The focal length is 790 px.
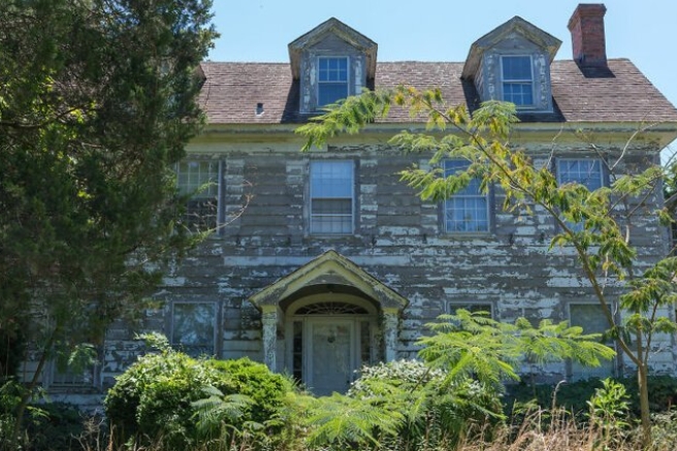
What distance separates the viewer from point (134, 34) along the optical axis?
30.7 ft

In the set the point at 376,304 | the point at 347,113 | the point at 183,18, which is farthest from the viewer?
the point at 376,304

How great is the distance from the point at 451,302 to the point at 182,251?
300 inches

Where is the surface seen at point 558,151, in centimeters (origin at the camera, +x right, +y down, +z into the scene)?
(462, -156, 1658)

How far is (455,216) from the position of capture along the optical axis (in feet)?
53.9

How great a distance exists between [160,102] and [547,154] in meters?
9.67

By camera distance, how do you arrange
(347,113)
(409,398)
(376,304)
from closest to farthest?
(409,398) → (347,113) → (376,304)

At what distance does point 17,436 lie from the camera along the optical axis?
939cm

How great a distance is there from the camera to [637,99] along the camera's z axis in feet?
57.1

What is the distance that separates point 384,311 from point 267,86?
21.1 feet

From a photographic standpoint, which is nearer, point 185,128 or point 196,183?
point 185,128

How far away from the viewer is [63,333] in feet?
28.8

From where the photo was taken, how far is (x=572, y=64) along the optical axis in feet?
63.3

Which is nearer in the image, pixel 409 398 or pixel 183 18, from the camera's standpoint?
pixel 409 398

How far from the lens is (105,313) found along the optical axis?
9226 millimetres

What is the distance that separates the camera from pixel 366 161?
16.6 metres

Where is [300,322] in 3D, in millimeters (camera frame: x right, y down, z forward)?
(-794, 2043, 16538)

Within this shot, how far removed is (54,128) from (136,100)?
990mm

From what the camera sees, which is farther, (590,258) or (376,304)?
(376,304)

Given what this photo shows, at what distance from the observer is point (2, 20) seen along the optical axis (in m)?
8.35

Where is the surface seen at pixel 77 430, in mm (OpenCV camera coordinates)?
(-4273, 3368, 12811)

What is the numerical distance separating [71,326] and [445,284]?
898cm

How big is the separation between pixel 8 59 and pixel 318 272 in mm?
7540
